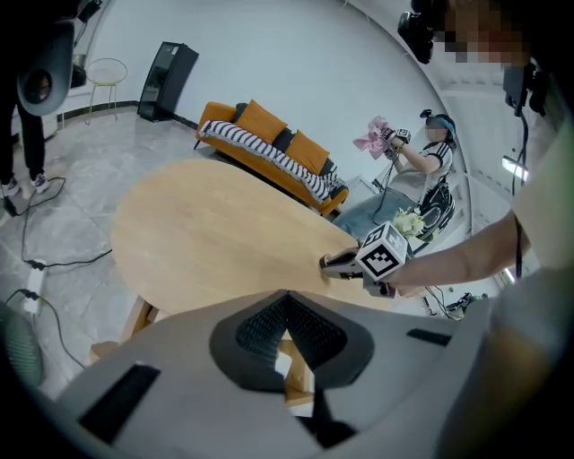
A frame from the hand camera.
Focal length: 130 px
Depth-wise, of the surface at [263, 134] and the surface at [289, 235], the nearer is the surface at [289, 235].
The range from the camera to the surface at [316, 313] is 3.0 inches.
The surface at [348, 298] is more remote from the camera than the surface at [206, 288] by 6.8 inches.
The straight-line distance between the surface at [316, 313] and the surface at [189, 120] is 99.5 inches.
